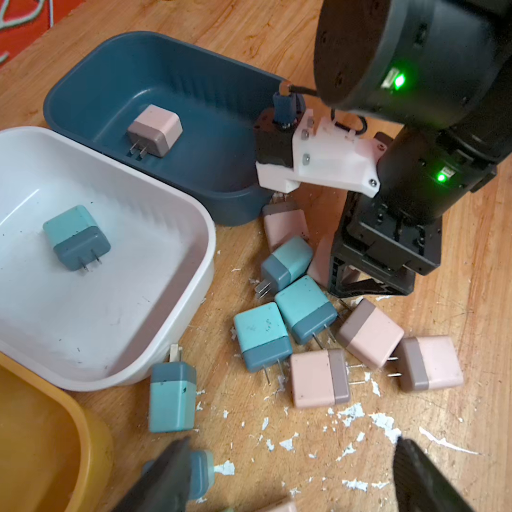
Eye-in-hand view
| the teal plug located at (x=174, y=376) distance along gripper axis (inches) | 4.6 |
| L/R offset from the jaws to the yellow tray located at (x=1, y=504) (inches; positive means right) | -8.3 |
| the yellow tray located at (x=1, y=504) along-axis offset from the jaw tips (inches) | 2.9 |
